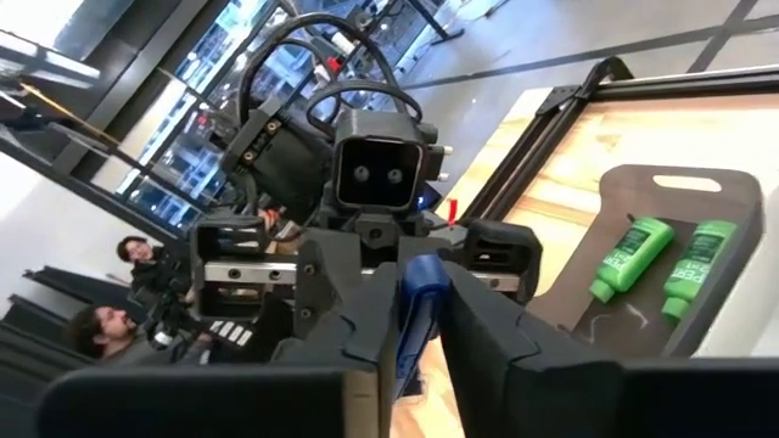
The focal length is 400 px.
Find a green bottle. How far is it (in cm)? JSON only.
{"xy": [648, 237], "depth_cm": 39.0}
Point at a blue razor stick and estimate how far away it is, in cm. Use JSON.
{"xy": [426, 280], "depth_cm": 9.1}
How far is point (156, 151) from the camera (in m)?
3.71
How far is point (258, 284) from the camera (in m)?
0.21
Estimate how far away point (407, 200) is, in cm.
22.4
